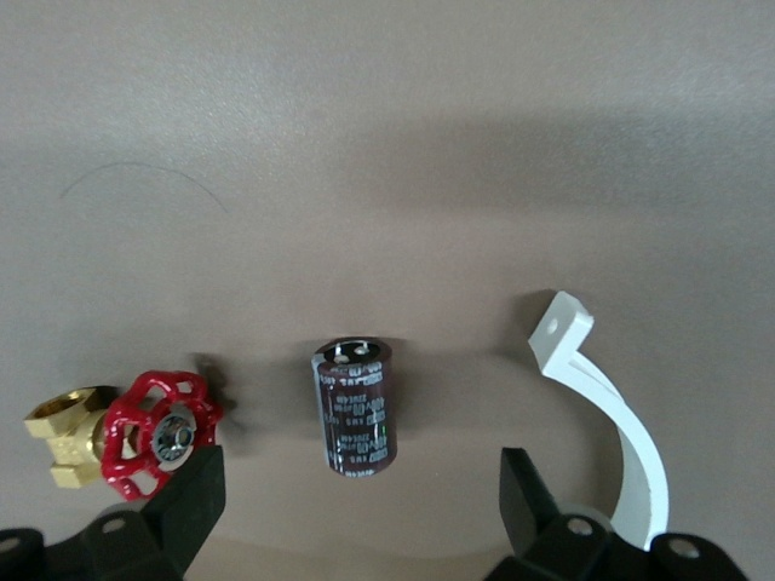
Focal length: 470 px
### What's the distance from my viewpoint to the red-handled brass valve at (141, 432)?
~0.163 metres

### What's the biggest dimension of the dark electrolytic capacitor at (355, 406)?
~0.053 metres

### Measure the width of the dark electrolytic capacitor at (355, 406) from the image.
~0.027 metres

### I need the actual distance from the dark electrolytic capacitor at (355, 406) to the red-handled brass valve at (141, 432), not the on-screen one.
~0.076 metres

